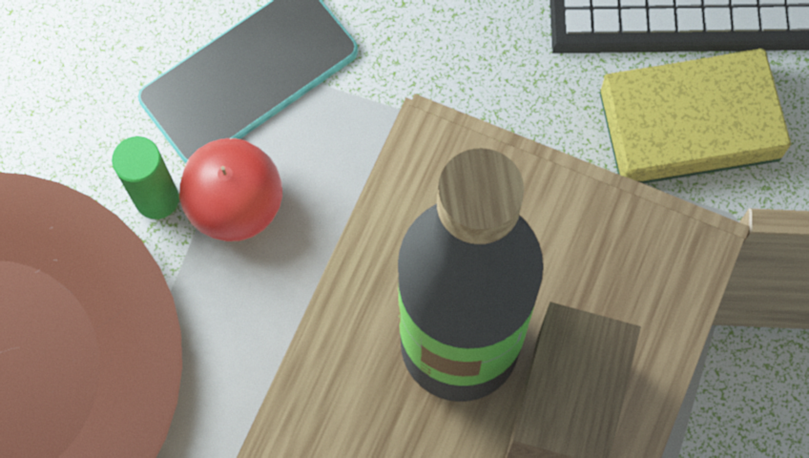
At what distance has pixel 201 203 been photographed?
882 mm

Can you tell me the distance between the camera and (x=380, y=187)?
2.416ft

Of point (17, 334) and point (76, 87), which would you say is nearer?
point (17, 334)

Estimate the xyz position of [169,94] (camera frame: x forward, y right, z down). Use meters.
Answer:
(0.955, -0.159, -0.091)

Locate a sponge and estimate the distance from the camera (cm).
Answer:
[694, 116], 92.5 cm

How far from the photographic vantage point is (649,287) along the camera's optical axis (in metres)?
0.719

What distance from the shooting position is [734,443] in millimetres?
888

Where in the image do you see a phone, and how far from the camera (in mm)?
(247, 73), 959 mm

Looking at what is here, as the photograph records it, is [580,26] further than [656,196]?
Yes

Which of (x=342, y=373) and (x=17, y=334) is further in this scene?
(x=17, y=334)

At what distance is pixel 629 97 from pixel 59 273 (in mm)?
390

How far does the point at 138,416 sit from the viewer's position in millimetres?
879

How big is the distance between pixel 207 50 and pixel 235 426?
25.9 cm

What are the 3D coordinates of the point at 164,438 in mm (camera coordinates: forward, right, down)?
(868, -148, 129)

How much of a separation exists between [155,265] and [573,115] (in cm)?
29.7

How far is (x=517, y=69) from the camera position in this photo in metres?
0.968

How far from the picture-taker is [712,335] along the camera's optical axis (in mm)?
909

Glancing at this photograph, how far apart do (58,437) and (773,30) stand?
54.3 cm

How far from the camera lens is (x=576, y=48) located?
961mm
